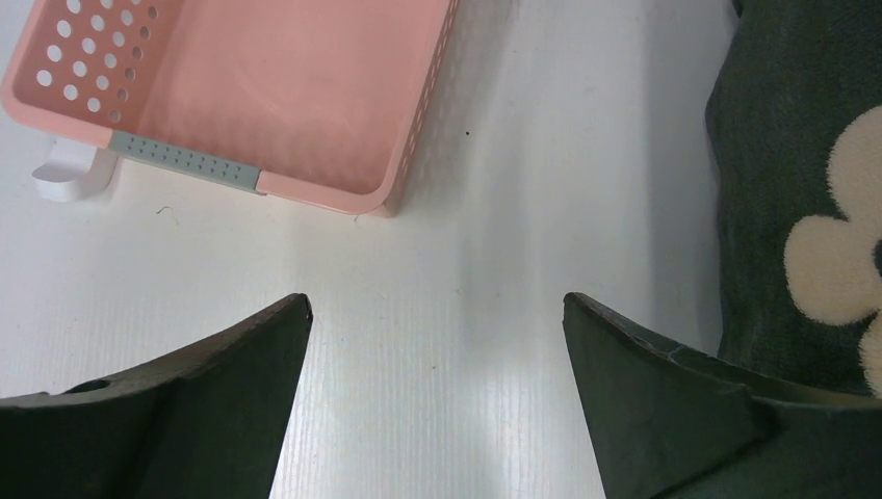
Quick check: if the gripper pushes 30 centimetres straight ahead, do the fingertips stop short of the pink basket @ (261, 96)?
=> No
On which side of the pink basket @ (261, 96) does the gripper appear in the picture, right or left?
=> Right
